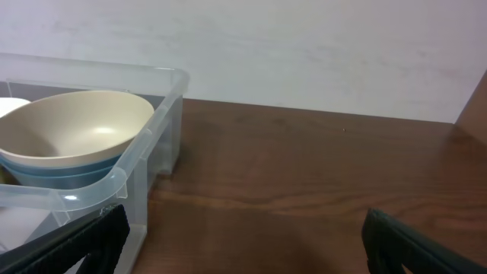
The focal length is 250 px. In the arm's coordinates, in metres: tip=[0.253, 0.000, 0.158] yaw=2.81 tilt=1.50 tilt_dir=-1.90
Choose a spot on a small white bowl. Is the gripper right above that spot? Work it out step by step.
Small white bowl: pixel (74, 129)
Going straight down, the gripper lands: below the image
Offset right in the image ≈ -0.237 m
Offset up in the image ≈ 0.243 m
Image right, in the arm's axes = (cos(yaw), sin(yaw)) = (cos(2.81), sin(2.81)) = (-0.946, 0.326)
Image up, in the arm's axes = (-sin(yaw), cos(yaw)) = (-0.326, -0.946)
Move = offset right * image right + offset up * image up = -0.237 * (-0.946, 0.326) + 0.243 * (-0.326, -0.946) = (0.145, -0.307) m
New position = tip + move = (0.253, 0.000) + (0.145, -0.307) = (0.398, -0.307) m
Length of the move = sqrt(0.145^2 + (-0.307)^2) = 0.340 m
Lined up (within 0.02 m)? 0.340 >= 0.02, so no
